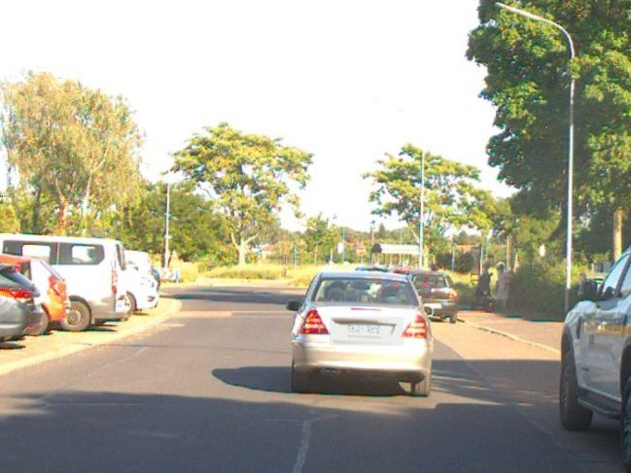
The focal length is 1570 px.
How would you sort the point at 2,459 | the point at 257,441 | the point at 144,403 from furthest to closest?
the point at 144,403 → the point at 257,441 → the point at 2,459

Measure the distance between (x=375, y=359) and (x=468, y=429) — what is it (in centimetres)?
248

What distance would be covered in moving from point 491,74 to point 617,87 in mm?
6070

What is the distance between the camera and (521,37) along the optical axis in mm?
48007

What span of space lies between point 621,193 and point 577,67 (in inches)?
215

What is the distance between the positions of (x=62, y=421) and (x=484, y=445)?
428 cm

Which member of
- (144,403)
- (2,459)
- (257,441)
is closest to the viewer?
(2,459)

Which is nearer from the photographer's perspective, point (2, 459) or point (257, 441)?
point (2, 459)

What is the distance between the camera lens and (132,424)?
49.9 feet

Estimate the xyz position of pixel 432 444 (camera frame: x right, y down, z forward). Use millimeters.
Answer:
(1042, 1776, 14000)

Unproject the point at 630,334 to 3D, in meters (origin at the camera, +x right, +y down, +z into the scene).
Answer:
(2.63, 0.78, 13.01)

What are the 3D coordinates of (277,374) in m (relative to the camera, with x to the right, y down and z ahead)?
(-0.52, 1.82, 21.70)

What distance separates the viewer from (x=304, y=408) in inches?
667

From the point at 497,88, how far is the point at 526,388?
96.6 feet

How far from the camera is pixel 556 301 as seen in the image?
48740 millimetres

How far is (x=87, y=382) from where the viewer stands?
1975 centimetres

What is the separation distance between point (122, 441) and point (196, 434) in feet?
2.72

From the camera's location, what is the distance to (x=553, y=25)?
4656 cm

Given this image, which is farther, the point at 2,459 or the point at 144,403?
the point at 144,403

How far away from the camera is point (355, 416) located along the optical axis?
53.2 feet

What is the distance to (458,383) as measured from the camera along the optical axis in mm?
21298

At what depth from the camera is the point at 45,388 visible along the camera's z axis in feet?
61.9

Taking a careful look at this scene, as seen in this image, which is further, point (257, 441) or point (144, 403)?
point (144, 403)
